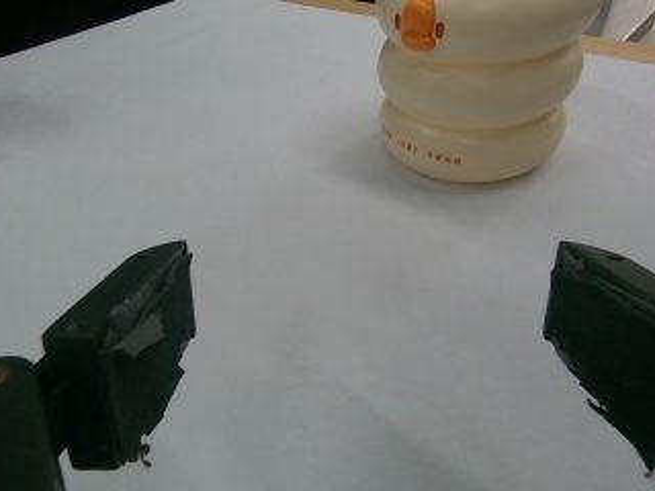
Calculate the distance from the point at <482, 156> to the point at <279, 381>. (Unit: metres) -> 0.146 metres
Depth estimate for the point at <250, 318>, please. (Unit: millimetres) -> 192 millimetres
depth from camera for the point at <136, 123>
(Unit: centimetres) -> 34.1 centimetres
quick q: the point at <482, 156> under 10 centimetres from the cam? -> No
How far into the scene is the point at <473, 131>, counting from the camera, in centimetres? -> 21.8 centimetres
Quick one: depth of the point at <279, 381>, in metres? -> 0.169 metres
